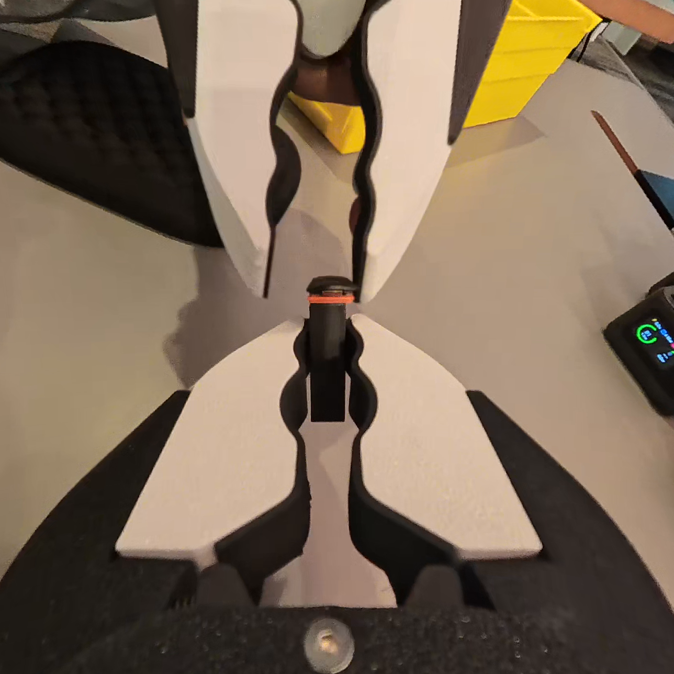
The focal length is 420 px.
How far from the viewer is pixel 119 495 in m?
0.070

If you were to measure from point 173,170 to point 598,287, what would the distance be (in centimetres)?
33.3

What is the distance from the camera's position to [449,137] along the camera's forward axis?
12.8 cm

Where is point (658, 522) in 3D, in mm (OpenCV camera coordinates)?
(182, 106, 241)

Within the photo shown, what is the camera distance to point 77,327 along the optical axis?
19.4cm

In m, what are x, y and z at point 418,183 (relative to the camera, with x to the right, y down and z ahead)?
(0.025, -0.047, 0.130)

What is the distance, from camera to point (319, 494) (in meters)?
0.188

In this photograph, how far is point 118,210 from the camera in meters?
0.234

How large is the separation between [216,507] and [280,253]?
210mm

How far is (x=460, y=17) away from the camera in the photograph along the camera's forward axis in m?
0.120

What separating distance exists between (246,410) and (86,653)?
48 millimetres

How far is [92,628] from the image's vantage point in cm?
5.3

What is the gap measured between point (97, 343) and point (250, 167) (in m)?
0.123

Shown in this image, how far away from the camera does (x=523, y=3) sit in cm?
44.2

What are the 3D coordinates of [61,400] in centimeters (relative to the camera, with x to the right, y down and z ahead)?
(-11.7, 2.7, 17.5)

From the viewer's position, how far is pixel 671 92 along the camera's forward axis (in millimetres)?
3409

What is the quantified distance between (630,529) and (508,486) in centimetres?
22.1
